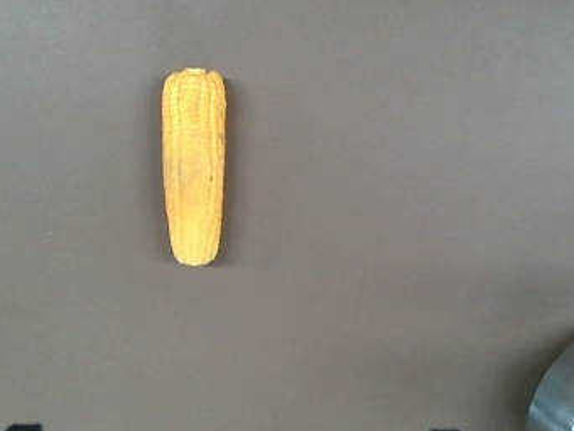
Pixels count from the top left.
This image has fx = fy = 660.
Width of the corn greater than 19 mm?
=> yes
What is the real-world size of the corn at its longest? No need to be exact. Reply in plain English.
=> It comes to about 157 mm.
How far does the corn lie from the point of view of this shot? No need to be exact. Reply in plain English.
=> Close to 502 mm.
